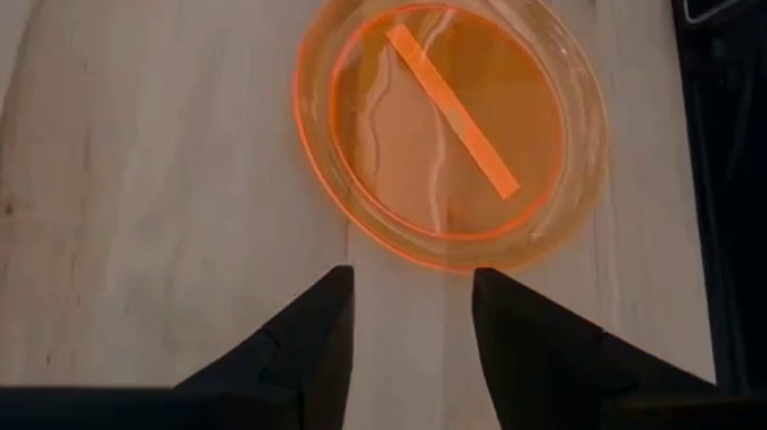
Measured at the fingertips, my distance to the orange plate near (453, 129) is 148 mm.
